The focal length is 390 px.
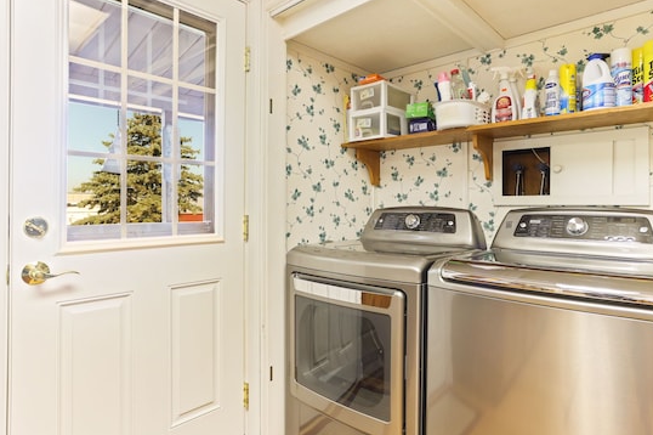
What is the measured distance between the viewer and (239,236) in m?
1.68

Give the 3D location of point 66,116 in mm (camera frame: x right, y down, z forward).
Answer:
(-830, -324, 1255)

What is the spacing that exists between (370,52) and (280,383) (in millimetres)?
1674

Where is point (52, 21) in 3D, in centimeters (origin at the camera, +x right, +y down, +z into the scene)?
(-85, -61, 121)

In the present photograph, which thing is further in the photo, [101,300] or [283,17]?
[283,17]

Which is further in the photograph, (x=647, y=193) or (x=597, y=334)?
(x=647, y=193)

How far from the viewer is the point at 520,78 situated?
5.39ft

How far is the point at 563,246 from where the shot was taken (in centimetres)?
134

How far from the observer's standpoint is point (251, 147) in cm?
168

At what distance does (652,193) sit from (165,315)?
1894mm

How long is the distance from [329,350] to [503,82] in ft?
4.34

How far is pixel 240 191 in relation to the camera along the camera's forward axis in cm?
167

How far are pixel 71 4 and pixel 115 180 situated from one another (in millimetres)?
576

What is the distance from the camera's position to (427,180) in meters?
2.07

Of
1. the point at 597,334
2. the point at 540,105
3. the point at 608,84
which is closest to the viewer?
the point at 597,334

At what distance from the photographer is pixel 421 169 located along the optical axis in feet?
6.87

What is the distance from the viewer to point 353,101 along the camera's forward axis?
1961mm

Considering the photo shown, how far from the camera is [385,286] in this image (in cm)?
136

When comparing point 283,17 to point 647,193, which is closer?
point 647,193

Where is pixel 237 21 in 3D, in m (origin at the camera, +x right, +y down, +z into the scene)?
(-0.38, -0.84, 1.65)

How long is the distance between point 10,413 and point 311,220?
4.15 ft

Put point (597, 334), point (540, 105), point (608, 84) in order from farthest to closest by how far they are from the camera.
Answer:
point (540, 105)
point (608, 84)
point (597, 334)

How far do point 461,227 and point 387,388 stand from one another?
2.39 ft
